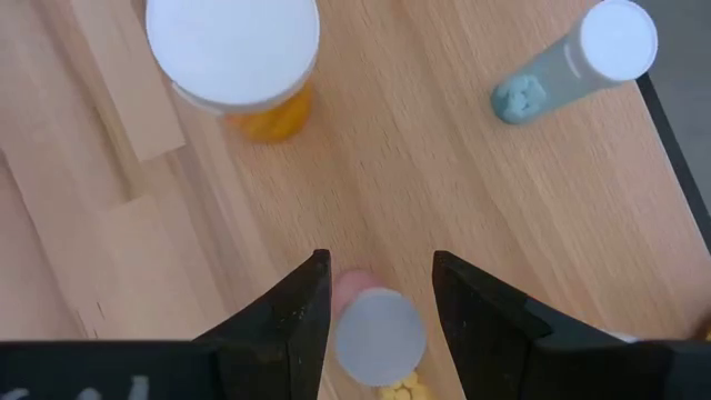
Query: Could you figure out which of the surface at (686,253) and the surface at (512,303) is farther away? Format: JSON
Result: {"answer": "surface at (686,253)"}
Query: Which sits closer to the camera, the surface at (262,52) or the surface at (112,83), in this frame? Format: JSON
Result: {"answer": "surface at (262,52)"}
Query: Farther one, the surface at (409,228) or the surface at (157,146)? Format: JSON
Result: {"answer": "surface at (157,146)"}
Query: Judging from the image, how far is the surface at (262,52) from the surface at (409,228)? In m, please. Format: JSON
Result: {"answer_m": 0.099}
